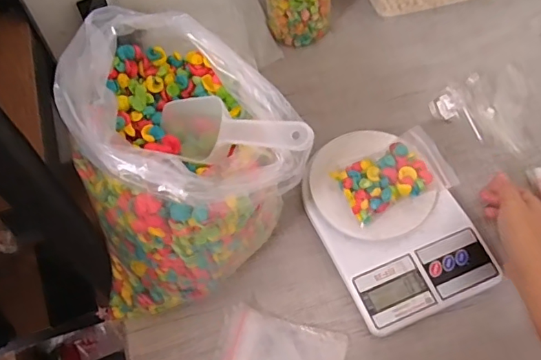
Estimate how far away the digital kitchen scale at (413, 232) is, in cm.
54.2
